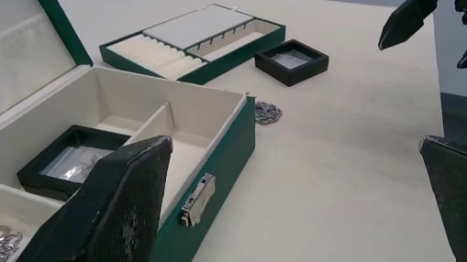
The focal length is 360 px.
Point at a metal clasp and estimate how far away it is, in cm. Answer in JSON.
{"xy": [193, 209], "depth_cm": 20.8}
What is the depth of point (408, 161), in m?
0.319
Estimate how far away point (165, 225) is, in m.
0.197
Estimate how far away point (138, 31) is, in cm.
53.2
